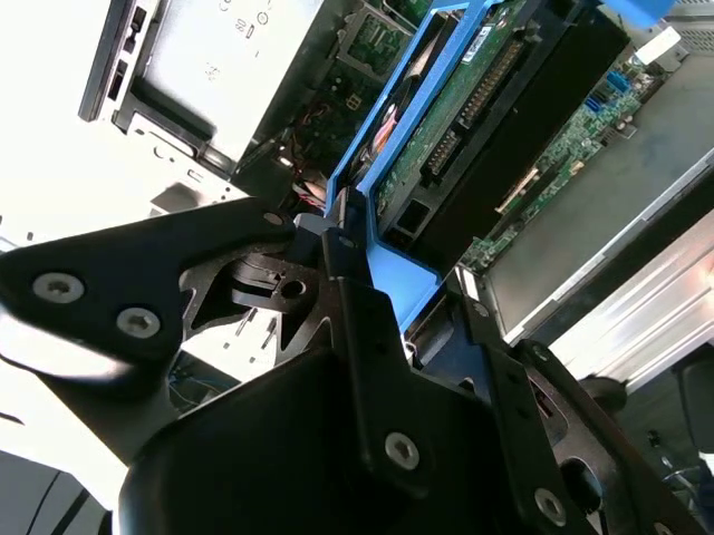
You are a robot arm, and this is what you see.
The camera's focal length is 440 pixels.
<question>How long would a straight line from the surface at <446, 484> to the surface at <103, 299> be?
a. 4 centimeters b. 11 centimeters c. 6 centimeters d. 18 centimeters</question>
<answer>c</answer>
<question>What's the as-the-crow-flies distance from the surface at <401, 363> to the surface at <659, 449>?
a. 312 centimeters b. 208 centimeters</question>
<answer>b</answer>
<question>For this image, determine the depth of the surface at <103, 299>.
a. 13 centimeters b. 23 centimeters c. 4 centimeters d. 7 centimeters</question>
<answer>d</answer>
<question>Which is the closer of the two, the surface at <446, 252> or the surface at <138, 214>?
a. the surface at <138, 214> b. the surface at <446, 252></question>
<answer>b</answer>
<question>How do the surface at <659, 449> and the surface at <401, 363> compare, which is closer to the camera?
a. the surface at <401, 363> b. the surface at <659, 449></question>
<answer>a</answer>
<question>Which one is farther, camera-wise: the surface at <526, 36> or the surface at <446, 484>?
a. the surface at <446, 484> b. the surface at <526, 36></question>
<answer>b</answer>
<question>Kindly provide the distance between the surface at <138, 214> and the surface at <526, 36>.
a. 50 centimeters b. 34 centimeters c. 23 centimeters d. 15 centimeters</question>
<answer>a</answer>
